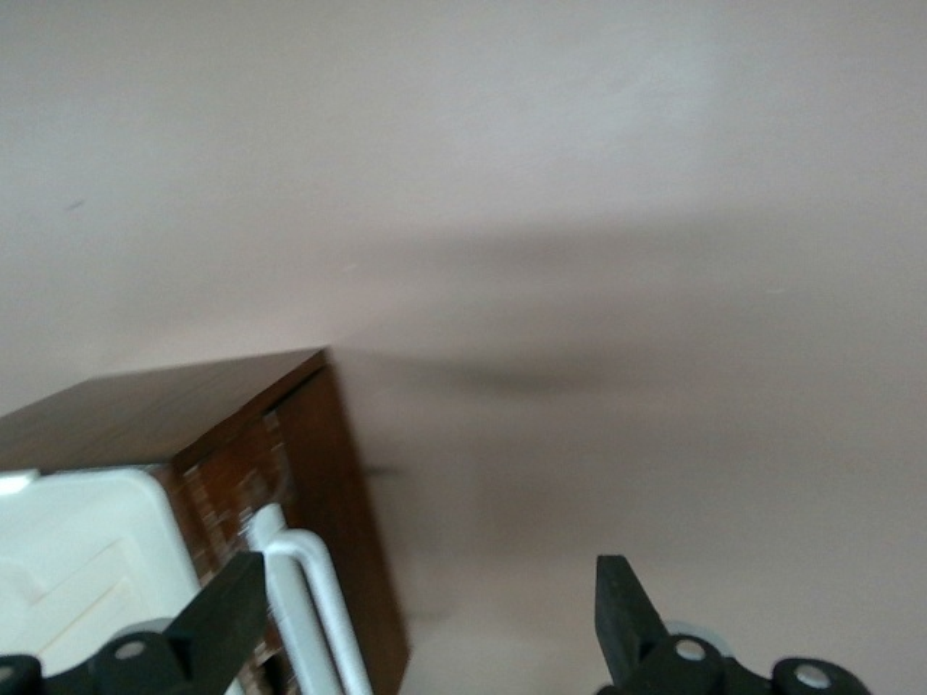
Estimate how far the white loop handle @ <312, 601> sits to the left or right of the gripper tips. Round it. left 4 in
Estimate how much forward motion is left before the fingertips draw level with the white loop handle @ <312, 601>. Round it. approx. 8 in
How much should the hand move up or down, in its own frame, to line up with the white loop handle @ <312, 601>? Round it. down 6 in
